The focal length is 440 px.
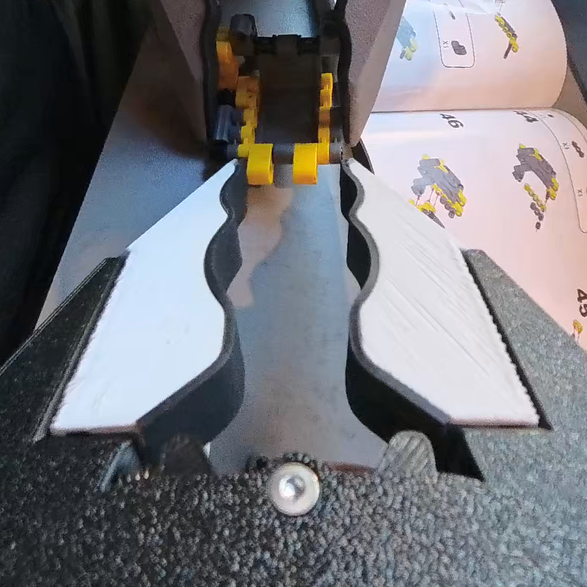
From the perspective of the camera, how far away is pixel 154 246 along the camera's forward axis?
0.097 meters

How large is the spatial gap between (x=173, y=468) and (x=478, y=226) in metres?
0.160

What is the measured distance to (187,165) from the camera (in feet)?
0.510

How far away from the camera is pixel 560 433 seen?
0.066 meters

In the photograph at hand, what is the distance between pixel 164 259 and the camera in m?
0.094

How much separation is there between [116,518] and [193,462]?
0.035 feet

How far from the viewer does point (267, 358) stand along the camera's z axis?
0.158 meters

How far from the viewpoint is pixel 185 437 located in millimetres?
65

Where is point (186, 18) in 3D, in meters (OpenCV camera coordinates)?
(-0.032, -0.084, 0.119)

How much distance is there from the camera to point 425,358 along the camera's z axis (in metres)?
0.075

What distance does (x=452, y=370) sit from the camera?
0.074m

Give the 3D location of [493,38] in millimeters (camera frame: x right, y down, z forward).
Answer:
(97, -123, 188)

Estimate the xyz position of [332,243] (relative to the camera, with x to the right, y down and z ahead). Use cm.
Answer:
(1.6, -2.2, 17.1)

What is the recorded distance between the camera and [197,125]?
0.475 ft
